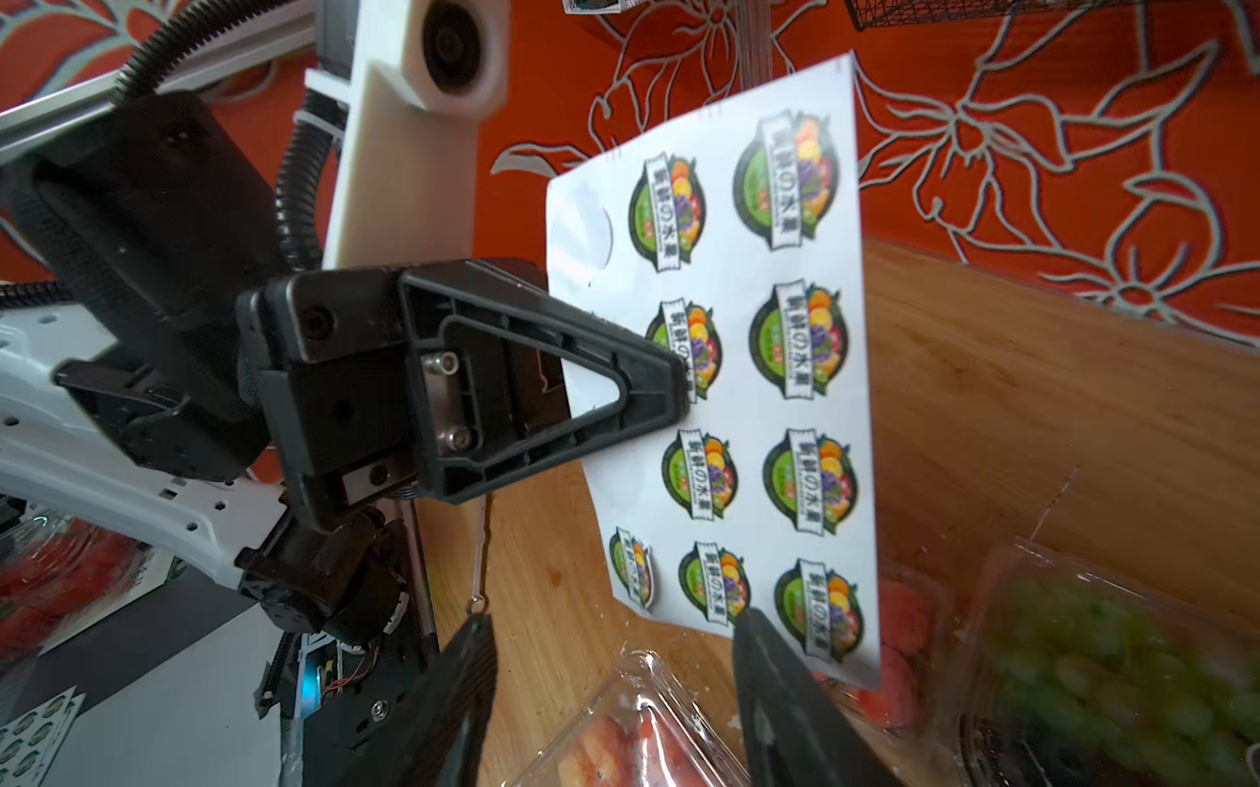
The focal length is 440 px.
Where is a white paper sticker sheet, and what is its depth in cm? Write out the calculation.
Location: (737, 496)
Opposite edges: (696, 111), (724, 634)
Size in pixels = √((724 − 696)² + (634 − 111)²) = 524 px
True size ≈ 13.4 cm
Distance from the camera = focal length × true size ÷ size in pixels = 440 × 13.4 ÷ 524 = 11.3 cm
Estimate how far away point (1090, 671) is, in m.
0.218
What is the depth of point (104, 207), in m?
0.146
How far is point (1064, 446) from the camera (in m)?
0.365
